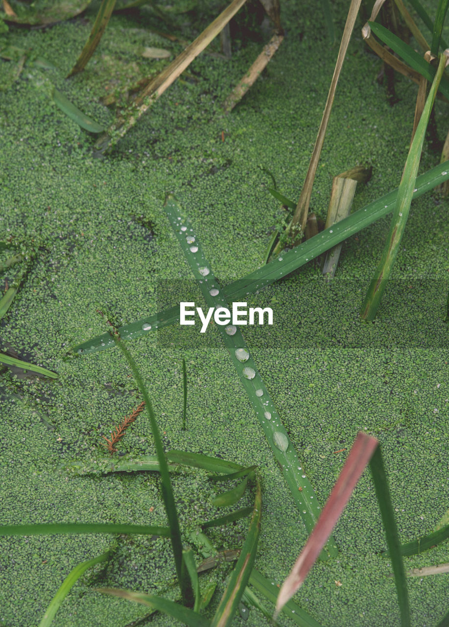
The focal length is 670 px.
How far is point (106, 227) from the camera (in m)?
0.65
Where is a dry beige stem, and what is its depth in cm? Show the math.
Pixel: (337, 215)
Endpoints: (327, 279), (343, 177)
Span in pixels = sqrt((343 - 327)^2 + (279 - 177)^2) = 103 px
True span ≈ 9.5 cm
Distance from the camera = focal length * true span / span in pixels = 670 * 9.5 / 103 = 61.8 cm
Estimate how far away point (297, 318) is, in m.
0.61
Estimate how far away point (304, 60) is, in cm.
73.0
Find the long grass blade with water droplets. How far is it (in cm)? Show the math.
Pixel: (250, 376)
Endpoints: (168, 199), (331, 555)
Span in pixels = sqrt((331 - 168)^2 + (555 - 199)^2) = 392 px
True span ≈ 33.9 cm
Distance from the camera = focal length * true span / span in pixels = 670 * 33.9 / 392 = 57.9 cm
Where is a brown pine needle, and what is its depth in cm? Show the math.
Pixel: (123, 428)
Endpoints: (107, 450), (143, 401)
Span in pixels = sqrt((143 - 107)^2 + (450 - 401)^2) = 61 px
True span ≈ 5.2 cm
Distance from the camera = focal length * true span / span in pixels = 670 * 5.2 / 61 = 57.1 cm
